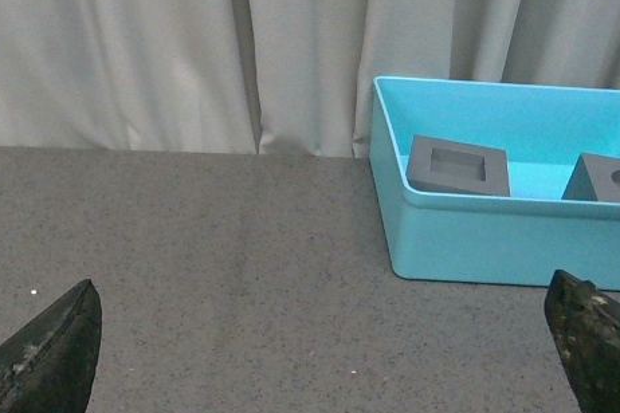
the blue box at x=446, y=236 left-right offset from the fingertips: Right by 142 mm
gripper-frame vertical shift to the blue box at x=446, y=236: Down by 188 mm
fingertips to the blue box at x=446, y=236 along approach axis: 292 mm
